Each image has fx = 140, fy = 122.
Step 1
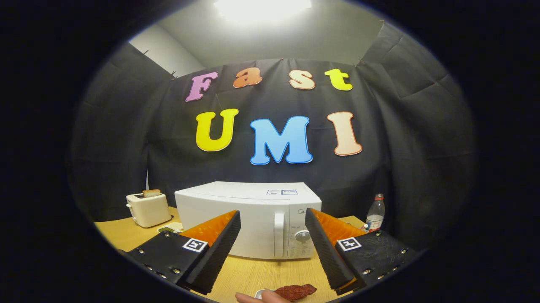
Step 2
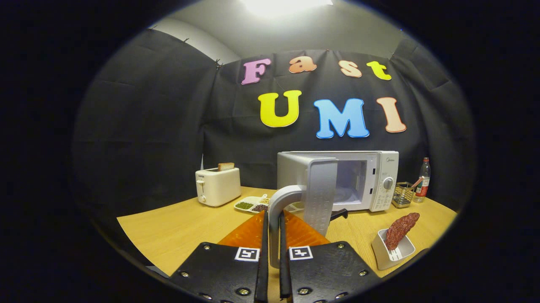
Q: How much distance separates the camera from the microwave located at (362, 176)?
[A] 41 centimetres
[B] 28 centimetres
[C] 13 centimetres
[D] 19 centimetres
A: A
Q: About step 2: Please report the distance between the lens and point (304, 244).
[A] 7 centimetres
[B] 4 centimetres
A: A
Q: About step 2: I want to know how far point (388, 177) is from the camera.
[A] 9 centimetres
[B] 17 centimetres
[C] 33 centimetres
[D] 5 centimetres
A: C
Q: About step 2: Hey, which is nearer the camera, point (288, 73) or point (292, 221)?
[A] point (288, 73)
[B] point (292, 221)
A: B
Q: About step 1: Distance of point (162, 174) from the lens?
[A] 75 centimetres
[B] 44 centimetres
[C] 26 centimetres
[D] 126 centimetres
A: A
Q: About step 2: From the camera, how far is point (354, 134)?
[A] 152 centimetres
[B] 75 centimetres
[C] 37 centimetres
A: B
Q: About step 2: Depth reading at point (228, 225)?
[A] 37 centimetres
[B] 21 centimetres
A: A
